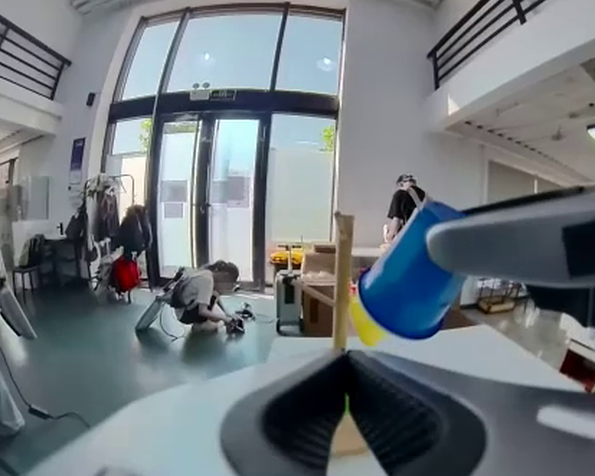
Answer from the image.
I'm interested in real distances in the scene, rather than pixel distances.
The direct distance between the point at (264, 245) and the point at (360, 225) works out to 4.1 feet.
The point at (151, 192) and the point at (366, 173) are 9.3 feet apart.
From the lens, the point at (209, 182) is about 9.2 feet away.
In this image, the depth of the point at (360, 225) is roughly 8.4 feet.
The range from the camera to the point at (264, 245) is 9.4 feet.
Seen from the camera, the point at (513, 147) lies at a depth of 7.5 feet.
Between the point at (245, 225) and the point at (513, 147), the distance is 14.1 feet.
The z-distance from the camera to the point at (366, 173) is 8.2 feet.
